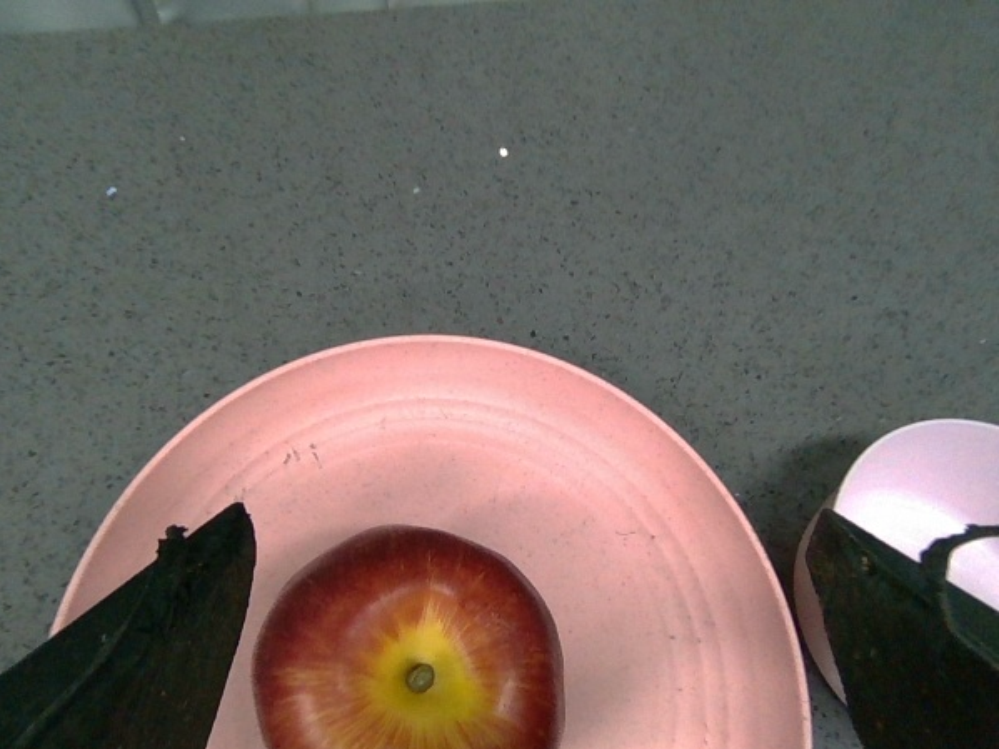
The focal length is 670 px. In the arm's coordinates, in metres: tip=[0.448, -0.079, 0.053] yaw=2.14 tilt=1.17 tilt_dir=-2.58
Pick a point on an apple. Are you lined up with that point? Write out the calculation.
Apple: pixel (407, 654)
Where the gripper would land if lowered vertically: (493, 654)
Error right in the picture ≈ -0.019 m
Error up in the picture ≈ -0.001 m
Picture right, in the arm's axes = (cos(yaw), sin(yaw)) = (cos(2.14), sin(2.14)) = (-0.539, 0.842)
Picture up, in the arm's axes = (-sin(yaw), cos(yaw)) = (-0.842, -0.539)
Move = error right × picture right + error up × picture up = -0.019 × (-0.539, 0.842) + (-0.001) × (-0.842, -0.539) = (0.011, -0.015) m
Goal = tip + move = (0.448, -0.079) + (0.011, -0.015) = (0.459, -0.094) m
Distance to move = √(0.011² + (-0.015)²) = 0.019 m
Lined up (within 0.02 m)? 0.019 < 0.02, so yes
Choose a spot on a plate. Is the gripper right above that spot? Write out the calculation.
Plate: pixel (492, 442)
Where the gripper would land if lowered vertically: (493, 654)
Error right in the picture ≈ 0.006 m
Error up in the picture ≈ 0.091 m
Picture right, in the arm's axes = (cos(yaw), sin(yaw)) = (cos(2.14), sin(2.14)) = (-0.539, 0.842)
Picture up, in the arm's axes = (-sin(yaw), cos(yaw)) = (-0.842, -0.539)
Move = error right × picture right + error up × picture up = 0.006 × (-0.539, 0.842) + 0.091 × (-0.842, -0.539) = (-0.080, -0.044) m
Goal = tip + move = (0.448, -0.079) + (-0.080, -0.044) = (0.368, -0.123) m
Distance to move = √((-0.080)² + (-0.044)²) = 0.091 m
Lined up (within 0.02 m)? 0.091 ≥ 0.02, so no
